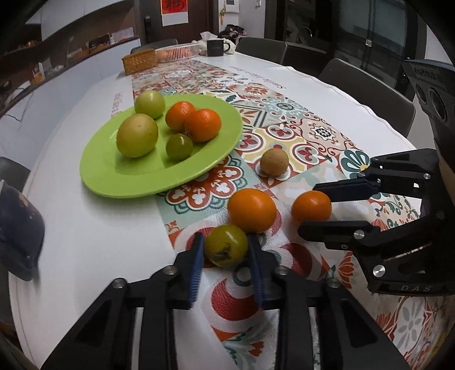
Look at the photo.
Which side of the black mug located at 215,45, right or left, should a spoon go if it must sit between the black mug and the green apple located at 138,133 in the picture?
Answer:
Left.
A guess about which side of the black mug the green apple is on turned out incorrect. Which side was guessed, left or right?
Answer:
Right.
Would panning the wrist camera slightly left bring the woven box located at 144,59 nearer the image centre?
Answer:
Yes.
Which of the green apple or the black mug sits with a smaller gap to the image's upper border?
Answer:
The black mug.
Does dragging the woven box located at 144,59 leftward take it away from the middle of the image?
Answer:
Yes.
